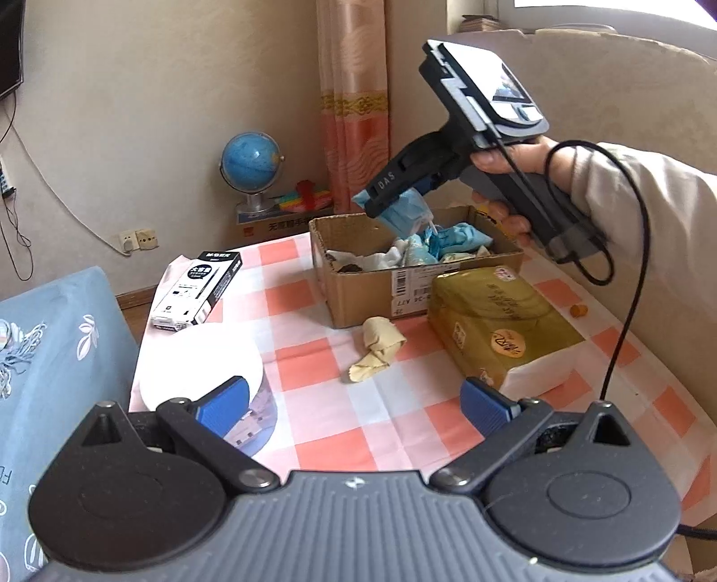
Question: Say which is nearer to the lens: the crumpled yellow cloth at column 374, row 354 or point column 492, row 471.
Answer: It looks like point column 492, row 471 is nearer.

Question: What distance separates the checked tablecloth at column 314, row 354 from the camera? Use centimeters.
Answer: Approximately 32.8 cm.

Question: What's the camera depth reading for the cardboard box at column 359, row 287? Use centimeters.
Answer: It's 32.0 cm away.

